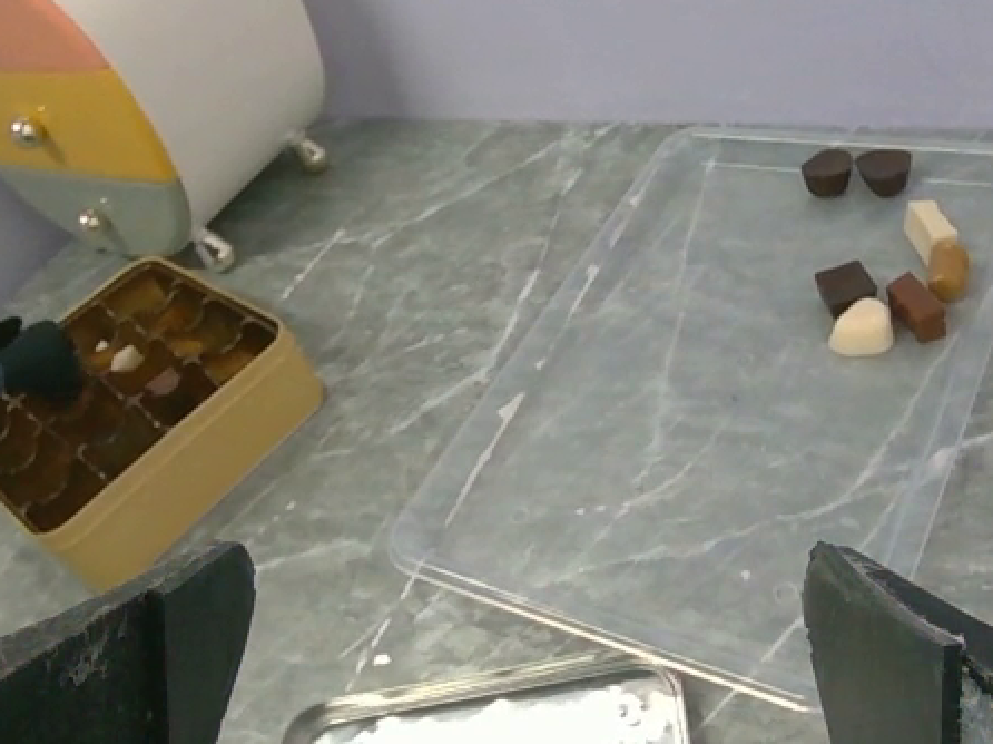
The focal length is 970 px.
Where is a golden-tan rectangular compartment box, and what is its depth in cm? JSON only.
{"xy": [110, 466], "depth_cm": 54.6}
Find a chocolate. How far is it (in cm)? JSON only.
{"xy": [831, 165], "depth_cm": 59.6}
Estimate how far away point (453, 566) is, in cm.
49.2
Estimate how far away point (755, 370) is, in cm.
52.5
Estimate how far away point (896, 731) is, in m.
0.108
